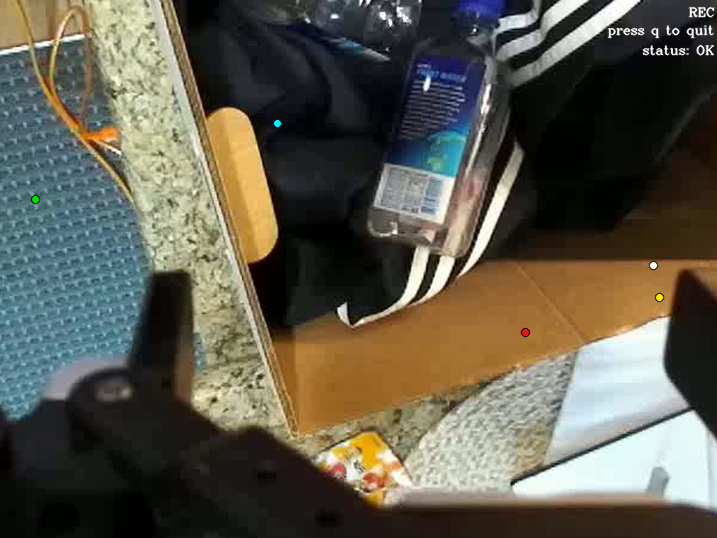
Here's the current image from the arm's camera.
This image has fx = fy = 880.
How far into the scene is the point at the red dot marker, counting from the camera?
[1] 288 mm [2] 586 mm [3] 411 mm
2

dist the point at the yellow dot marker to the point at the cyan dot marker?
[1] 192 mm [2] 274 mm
2

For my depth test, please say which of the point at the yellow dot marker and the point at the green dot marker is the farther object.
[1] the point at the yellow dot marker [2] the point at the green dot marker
2

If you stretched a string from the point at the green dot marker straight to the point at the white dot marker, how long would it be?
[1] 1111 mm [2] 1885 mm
1

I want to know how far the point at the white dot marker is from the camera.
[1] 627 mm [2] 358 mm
1

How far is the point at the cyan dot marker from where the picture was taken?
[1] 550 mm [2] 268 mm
1

